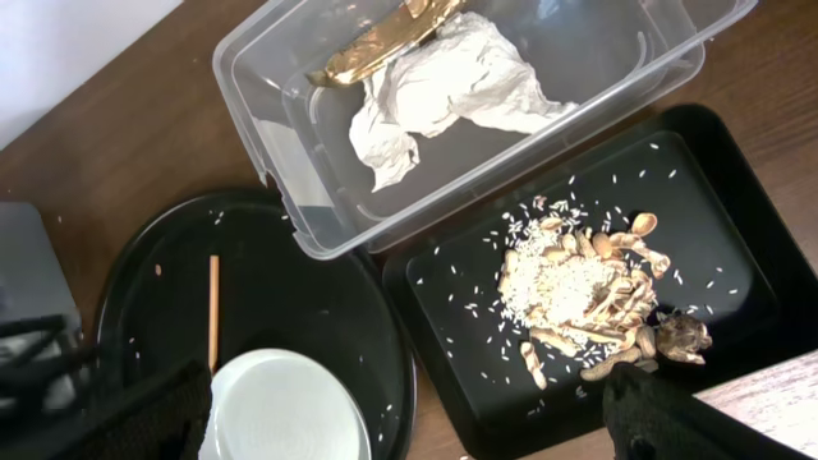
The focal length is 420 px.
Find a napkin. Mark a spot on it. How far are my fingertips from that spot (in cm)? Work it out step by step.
Where the fingertips would meet: at (404, 381), depth: about 9.5 cm
Napkin: at (447, 83), depth: about 34.2 cm
Forward = object depth - fingertip depth = 34.2 - 9.5 = 24.7 cm
Right of the fingertips: about 3.5 cm
Down from the fingertips: about -15.5 cm
Straight-line distance = sqrt(forward^2 + right^2 + down^2) = sqrt(24.7^2 + 3.5^2 + (-15.5)^2) = 29.4 cm
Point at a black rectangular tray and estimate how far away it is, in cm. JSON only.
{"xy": [729, 243], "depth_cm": 31.4}
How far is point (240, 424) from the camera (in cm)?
41.9
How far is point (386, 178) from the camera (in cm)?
36.8
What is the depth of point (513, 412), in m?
0.35
